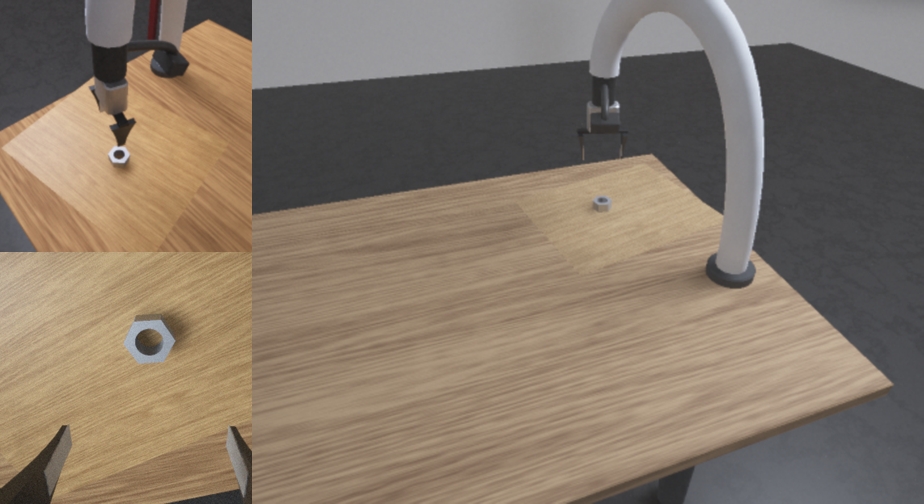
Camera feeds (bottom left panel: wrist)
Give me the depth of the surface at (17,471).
Around 33.6 cm

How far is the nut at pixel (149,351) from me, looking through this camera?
Around 22.7 cm

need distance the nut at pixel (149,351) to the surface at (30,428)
Around 16.4 cm

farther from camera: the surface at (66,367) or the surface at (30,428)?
The surface at (30,428)

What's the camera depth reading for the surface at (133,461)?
Around 30.9 cm

